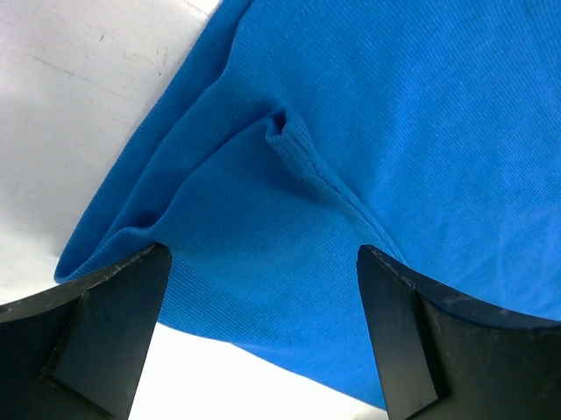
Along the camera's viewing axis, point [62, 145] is 12.7 cm out.
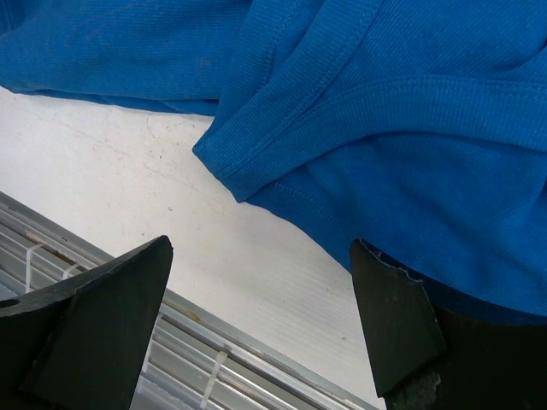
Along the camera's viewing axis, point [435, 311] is 7.4 cm out.
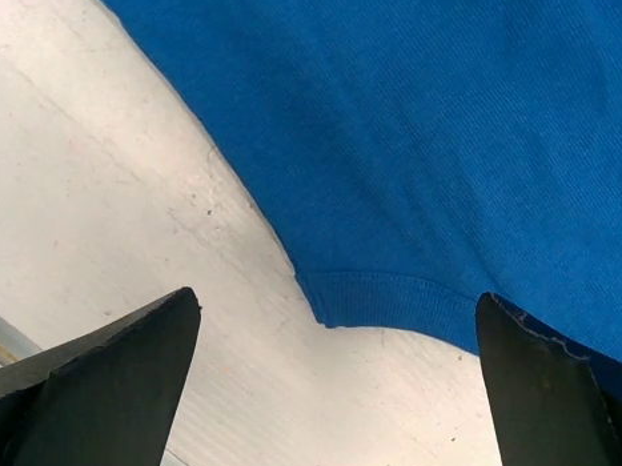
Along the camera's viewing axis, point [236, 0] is 19.8 cm out.
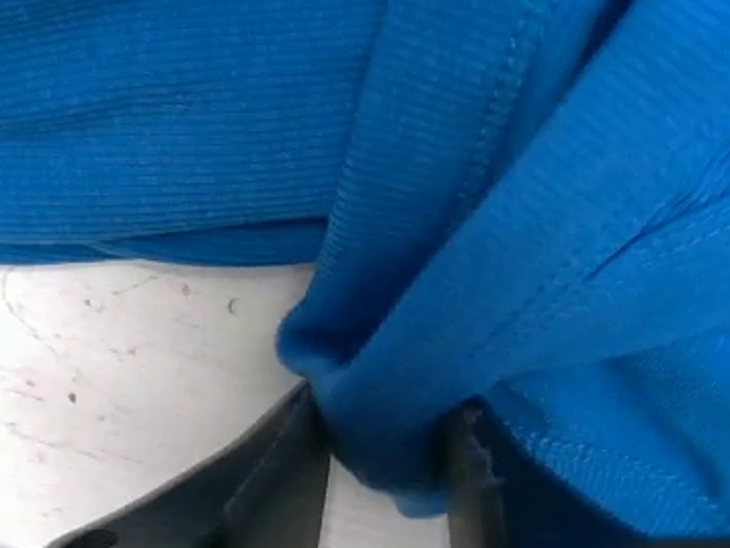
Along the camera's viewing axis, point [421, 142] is 11.9 cm out.
